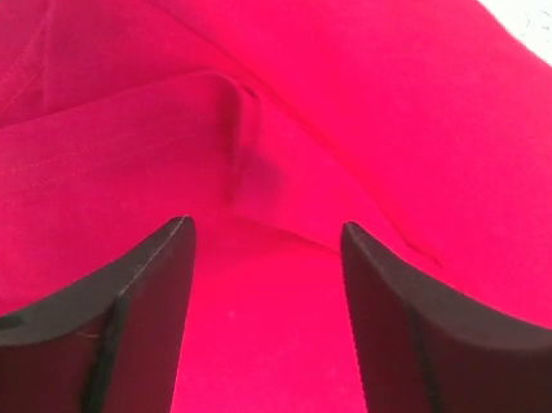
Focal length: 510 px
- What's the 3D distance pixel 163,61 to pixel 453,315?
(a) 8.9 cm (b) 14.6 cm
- (b)
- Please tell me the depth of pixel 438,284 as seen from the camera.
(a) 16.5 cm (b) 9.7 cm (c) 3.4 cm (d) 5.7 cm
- (b)
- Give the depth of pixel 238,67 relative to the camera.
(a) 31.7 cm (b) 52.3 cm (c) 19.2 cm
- (c)
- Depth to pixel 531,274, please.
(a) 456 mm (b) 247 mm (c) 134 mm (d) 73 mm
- (b)
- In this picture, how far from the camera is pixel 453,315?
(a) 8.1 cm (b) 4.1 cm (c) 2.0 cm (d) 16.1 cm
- (a)
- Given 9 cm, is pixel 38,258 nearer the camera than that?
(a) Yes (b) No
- (b)
